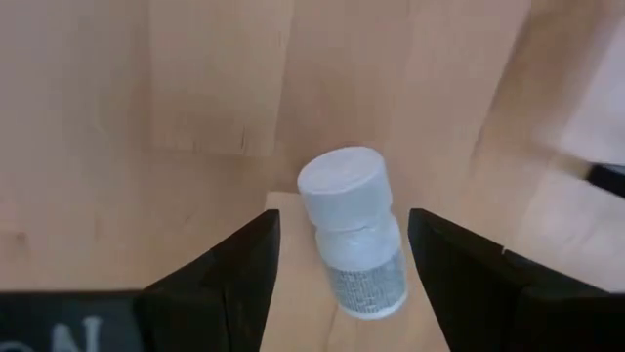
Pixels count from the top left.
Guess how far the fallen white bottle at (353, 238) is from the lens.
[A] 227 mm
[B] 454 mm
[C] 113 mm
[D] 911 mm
C
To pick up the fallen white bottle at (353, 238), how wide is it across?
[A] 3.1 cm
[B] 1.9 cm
A
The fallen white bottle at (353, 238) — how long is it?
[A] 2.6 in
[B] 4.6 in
A
